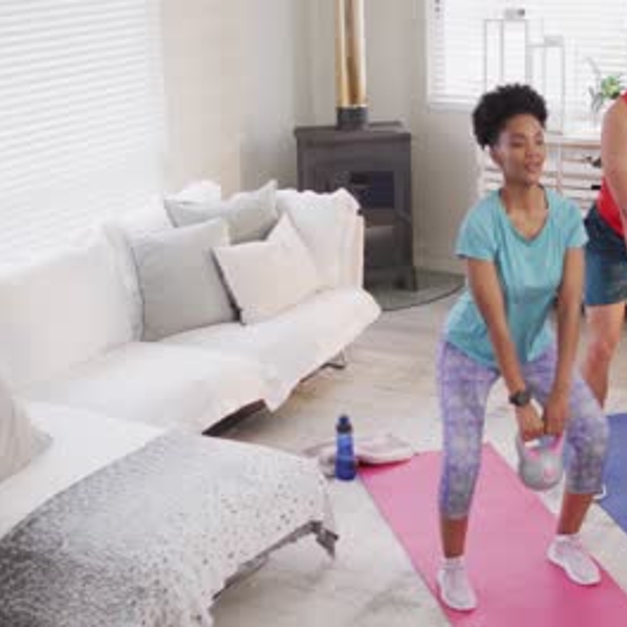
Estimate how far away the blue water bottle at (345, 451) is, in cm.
459.0
